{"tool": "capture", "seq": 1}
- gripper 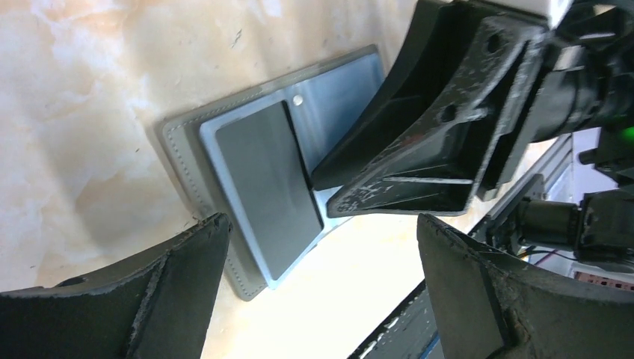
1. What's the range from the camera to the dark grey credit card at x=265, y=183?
About 17.6cm
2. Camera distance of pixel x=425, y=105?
About 18.9cm
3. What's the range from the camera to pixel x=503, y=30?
About 12.9cm
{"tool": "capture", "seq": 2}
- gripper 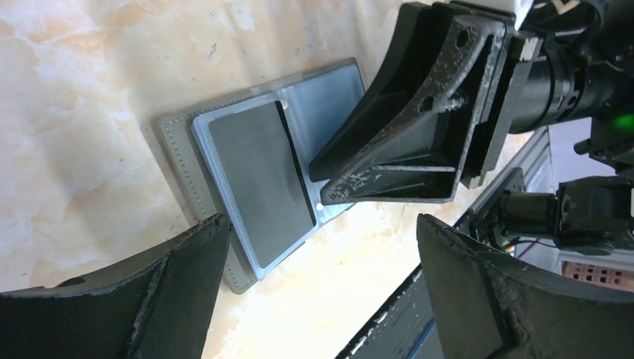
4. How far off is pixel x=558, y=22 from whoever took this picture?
About 18.9cm
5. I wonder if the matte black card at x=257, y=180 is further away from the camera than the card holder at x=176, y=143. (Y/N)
Y
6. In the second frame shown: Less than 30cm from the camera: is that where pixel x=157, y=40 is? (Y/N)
Y
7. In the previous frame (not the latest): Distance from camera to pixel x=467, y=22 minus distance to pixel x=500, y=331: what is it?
About 8.0cm
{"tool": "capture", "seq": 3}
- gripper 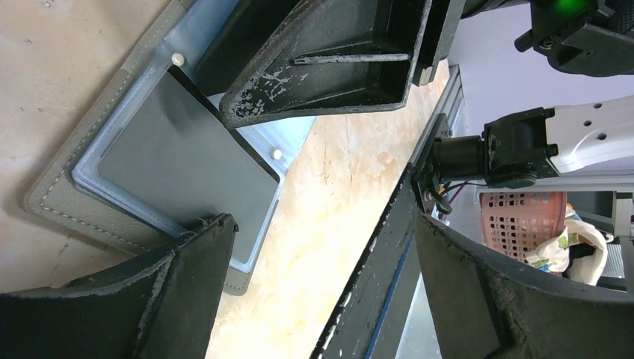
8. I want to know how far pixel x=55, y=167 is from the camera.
About 10.6cm
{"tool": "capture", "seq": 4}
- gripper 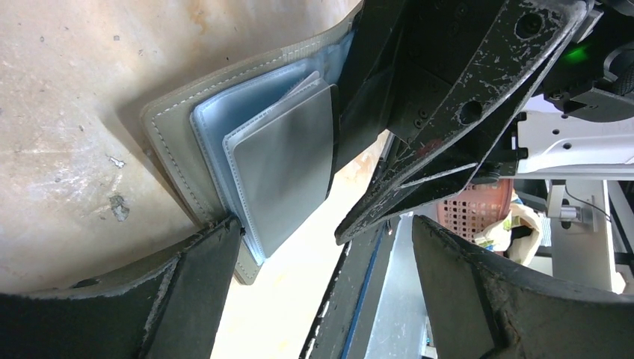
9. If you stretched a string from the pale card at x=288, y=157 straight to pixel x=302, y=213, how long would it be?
About 4.8cm
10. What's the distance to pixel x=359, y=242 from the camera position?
About 32.5cm
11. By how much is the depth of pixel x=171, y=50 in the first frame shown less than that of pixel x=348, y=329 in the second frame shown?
11.0cm
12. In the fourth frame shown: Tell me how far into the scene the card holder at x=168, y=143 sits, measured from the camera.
About 11.0cm
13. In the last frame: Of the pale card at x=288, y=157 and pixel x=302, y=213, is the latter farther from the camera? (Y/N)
Y
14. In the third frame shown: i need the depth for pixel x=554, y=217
About 74.0cm
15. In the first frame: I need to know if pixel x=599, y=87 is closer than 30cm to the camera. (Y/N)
Y
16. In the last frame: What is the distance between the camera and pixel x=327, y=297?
About 26.2cm
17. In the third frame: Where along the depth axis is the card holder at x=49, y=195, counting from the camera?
About 10.4cm
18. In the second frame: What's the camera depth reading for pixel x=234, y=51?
About 18.6cm
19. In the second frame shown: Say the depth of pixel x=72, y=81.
About 13.6cm
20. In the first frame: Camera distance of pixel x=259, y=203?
About 17.4cm
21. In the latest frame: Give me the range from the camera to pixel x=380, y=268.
About 37.6cm
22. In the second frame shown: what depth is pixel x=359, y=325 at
About 26.4cm
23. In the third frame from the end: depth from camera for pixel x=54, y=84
About 13.1cm
